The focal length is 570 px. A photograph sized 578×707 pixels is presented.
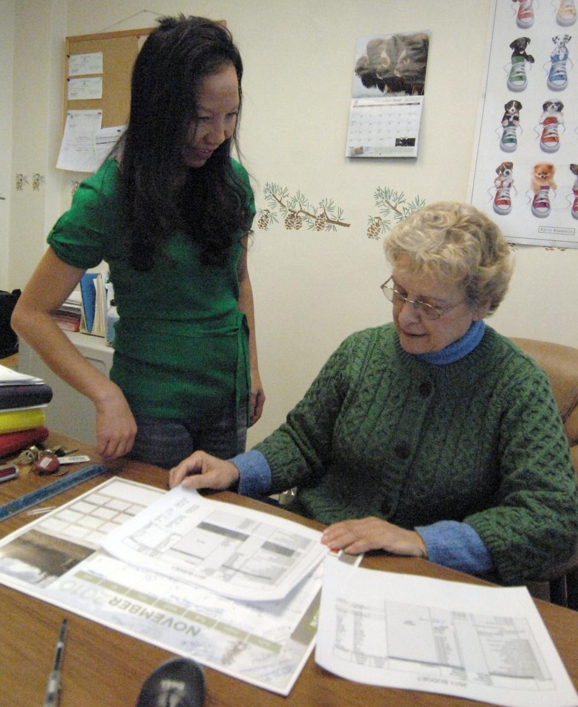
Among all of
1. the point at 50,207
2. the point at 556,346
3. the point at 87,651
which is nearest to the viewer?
the point at 87,651

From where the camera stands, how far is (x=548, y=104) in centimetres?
178

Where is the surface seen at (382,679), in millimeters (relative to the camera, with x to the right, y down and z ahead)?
(100, 347, 609)

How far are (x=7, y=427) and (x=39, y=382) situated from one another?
0.36ft

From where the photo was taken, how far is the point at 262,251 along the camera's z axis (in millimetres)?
2330

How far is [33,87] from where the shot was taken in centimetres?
272

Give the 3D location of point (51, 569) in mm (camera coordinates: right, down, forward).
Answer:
(-312, 283, 751)

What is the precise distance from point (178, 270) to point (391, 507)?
2.00 ft

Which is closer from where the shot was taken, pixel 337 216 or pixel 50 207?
pixel 337 216

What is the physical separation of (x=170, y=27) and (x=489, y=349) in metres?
0.84

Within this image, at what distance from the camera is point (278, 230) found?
2.28 m

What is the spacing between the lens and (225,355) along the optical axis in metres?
1.22

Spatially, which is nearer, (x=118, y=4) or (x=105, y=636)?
(x=105, y=636)

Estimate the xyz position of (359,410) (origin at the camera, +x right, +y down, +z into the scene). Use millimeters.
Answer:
(141, 114, 1148)

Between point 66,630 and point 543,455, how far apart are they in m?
0.76

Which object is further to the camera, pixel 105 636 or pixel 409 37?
pixel 409 37

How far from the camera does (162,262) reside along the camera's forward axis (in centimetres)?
111

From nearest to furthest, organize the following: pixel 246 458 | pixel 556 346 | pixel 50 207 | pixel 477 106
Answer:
pixel 246 458 < pixel 556 346 < pixel 477 106 < pixel 50 207

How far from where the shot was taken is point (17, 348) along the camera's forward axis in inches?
106

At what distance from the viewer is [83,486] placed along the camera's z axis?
984 millimetres

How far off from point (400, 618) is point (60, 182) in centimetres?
269

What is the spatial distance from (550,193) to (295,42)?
1.08 m

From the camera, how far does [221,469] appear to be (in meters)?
1.02
